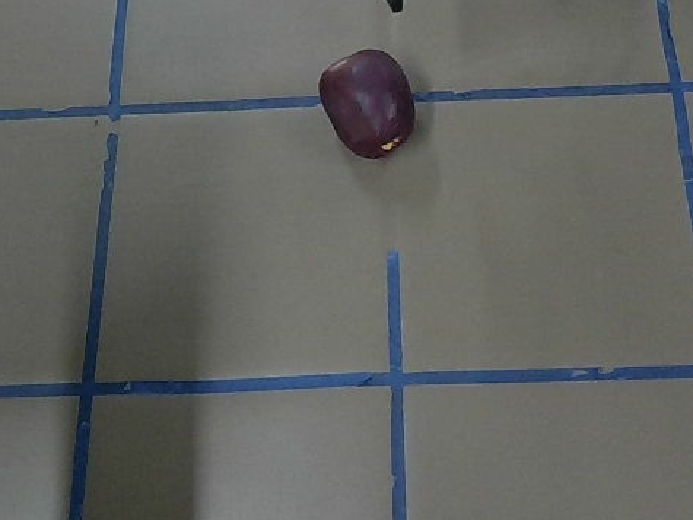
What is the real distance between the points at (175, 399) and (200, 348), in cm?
4.2
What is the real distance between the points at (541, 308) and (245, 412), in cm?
24.3
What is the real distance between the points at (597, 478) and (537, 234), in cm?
19.0
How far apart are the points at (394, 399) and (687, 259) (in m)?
0.26
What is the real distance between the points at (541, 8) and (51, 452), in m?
0.55
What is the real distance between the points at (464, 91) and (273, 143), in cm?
17.1
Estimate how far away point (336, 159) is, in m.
0.86
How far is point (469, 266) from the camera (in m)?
0.82
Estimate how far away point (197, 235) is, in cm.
84.1
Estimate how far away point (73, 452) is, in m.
0.78
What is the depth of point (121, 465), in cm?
77.1
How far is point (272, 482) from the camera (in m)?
0.76
